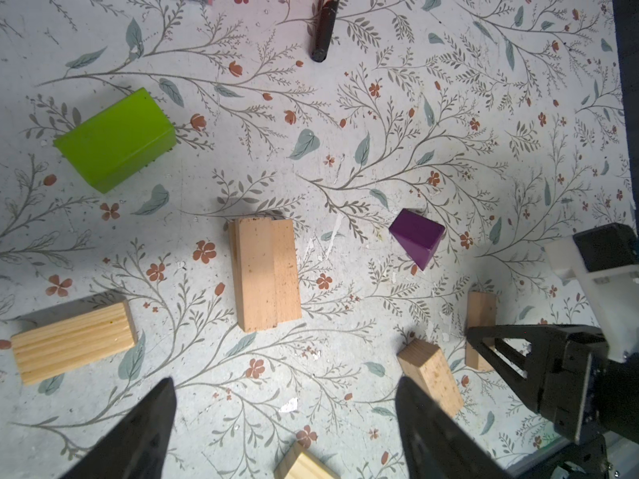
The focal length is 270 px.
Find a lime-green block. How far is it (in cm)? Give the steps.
Pixel: (118, 140)
Edges: (76, 169), (161, 111)
Apparent size = √((161 − 76)² + (169 − 111)²) = 103 px
Physical size ≈ 6.0 cm
Depth = focal length × physical size / apparent size = 270 × 6.0 / 103 = 15.7 cm
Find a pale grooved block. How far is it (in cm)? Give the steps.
Pixel: (51, 350)
Edges: (67, 319), (81, 365)
Apparent size = √((81 − 67)² + (365 − 319)²) = 48 px
Physical size ≈ 2.8 cm
Depth = focal length × physical size / apparent size = 270 × 2.8 / 48 = 15.8 cm
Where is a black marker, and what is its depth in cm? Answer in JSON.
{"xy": [323, 44], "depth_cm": 23.3}
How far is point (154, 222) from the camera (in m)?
0.197
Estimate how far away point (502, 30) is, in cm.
33.3
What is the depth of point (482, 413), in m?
0.299
